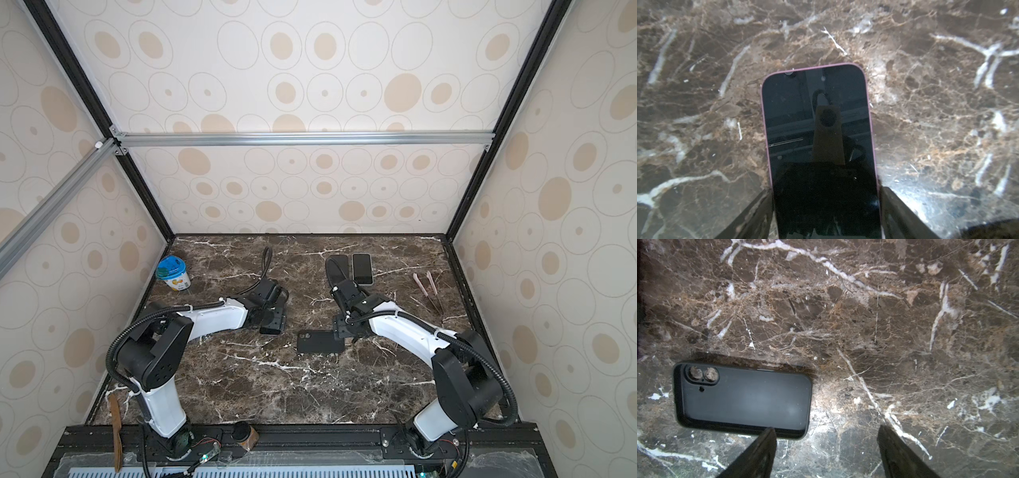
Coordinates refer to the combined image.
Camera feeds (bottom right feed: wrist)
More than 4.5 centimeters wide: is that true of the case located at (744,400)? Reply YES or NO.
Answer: YES.
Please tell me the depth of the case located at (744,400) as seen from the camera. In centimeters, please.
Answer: 16
